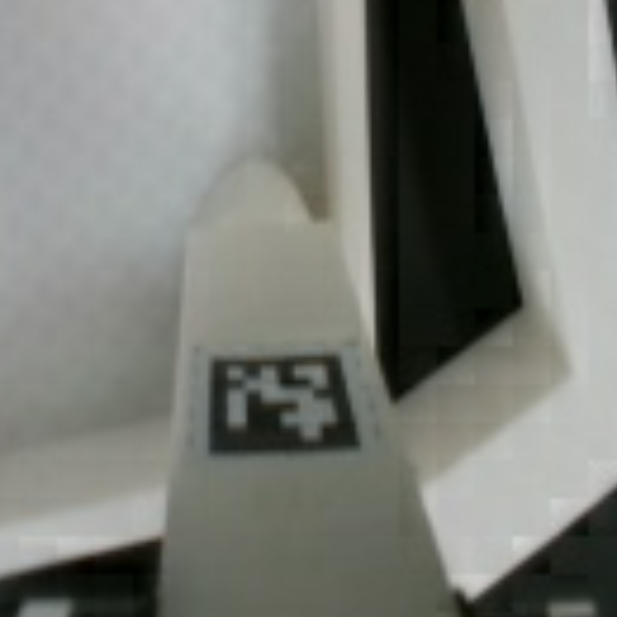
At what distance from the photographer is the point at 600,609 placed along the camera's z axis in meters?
0.23

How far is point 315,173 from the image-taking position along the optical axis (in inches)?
7.45

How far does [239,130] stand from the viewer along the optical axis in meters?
0.18

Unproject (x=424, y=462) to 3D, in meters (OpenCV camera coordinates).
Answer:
(0.028, 0.021, 0.184)

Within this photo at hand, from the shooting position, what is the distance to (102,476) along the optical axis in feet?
0.58

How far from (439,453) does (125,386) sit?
0.08 meters

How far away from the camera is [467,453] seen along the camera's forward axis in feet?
0.58

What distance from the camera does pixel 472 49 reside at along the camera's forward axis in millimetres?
193

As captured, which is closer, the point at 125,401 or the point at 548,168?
the point at 548,168

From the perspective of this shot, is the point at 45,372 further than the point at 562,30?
Yes

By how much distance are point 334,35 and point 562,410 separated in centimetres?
7.3

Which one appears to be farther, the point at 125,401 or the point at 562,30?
the point at 125,401

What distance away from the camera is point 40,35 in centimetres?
17.6

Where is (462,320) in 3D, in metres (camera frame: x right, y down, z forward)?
(0.041, 0.002, 0.205)

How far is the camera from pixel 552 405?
0.583 ft

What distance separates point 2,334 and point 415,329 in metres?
0.11

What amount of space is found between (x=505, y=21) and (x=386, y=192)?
0.139ft

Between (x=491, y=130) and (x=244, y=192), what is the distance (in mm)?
64

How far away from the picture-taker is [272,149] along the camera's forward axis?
0.19 meters

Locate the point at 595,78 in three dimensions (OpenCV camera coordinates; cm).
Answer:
(6.1, -2.8, 16.4)
